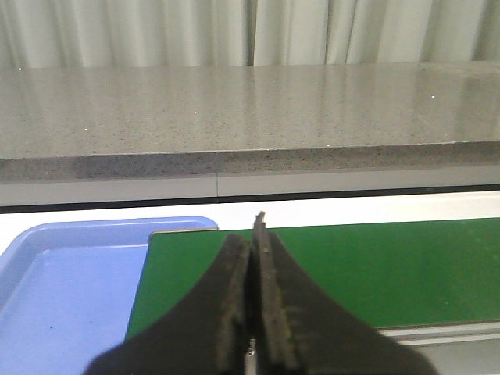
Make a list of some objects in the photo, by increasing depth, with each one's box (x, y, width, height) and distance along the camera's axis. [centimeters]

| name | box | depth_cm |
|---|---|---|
| green board | [127, 219, 373, 119] | 37.4 |
| blue plastic tray | [0, 216, 216, 159] | 45.0 |

